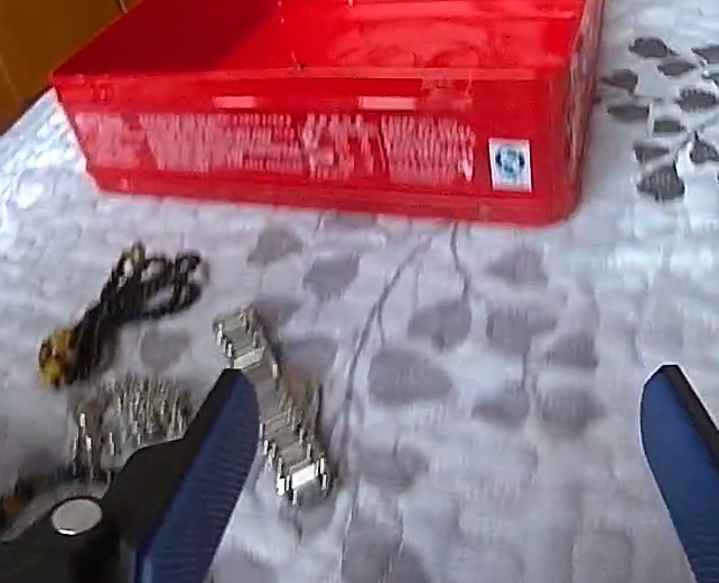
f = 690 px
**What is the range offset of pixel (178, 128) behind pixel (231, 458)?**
About 18.7 cm.

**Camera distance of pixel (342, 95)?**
About 24.7 cm.

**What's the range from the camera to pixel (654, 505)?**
About 17.5 cm.

